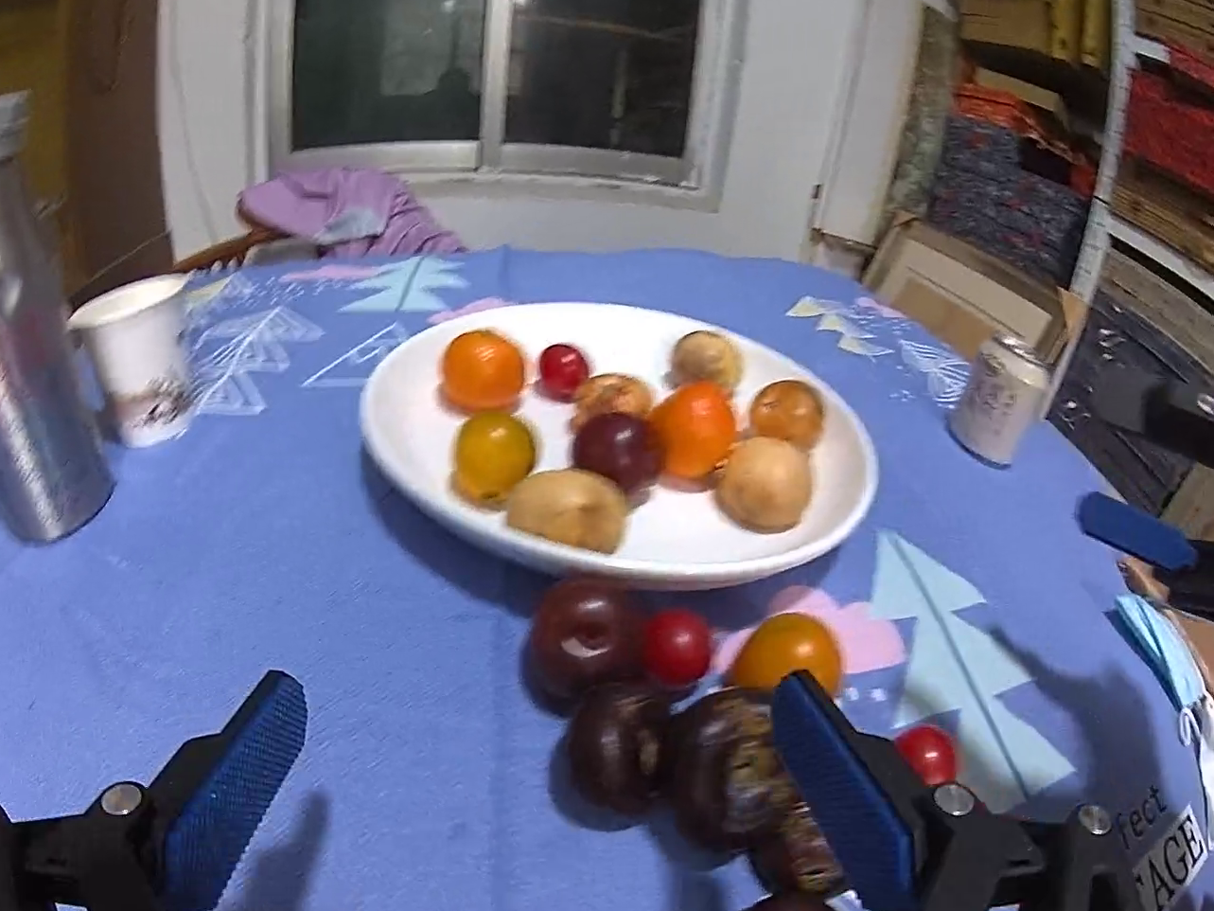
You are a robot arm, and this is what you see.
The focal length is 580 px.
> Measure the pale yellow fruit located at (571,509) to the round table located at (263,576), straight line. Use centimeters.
12.8 cm
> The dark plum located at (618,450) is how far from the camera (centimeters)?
23.4 cm
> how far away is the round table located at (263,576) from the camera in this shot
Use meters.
0.218 m
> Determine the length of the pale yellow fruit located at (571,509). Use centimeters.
4.1 cm
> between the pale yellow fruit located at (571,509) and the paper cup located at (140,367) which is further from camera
the paper cup
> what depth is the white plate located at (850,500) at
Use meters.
0.232 m
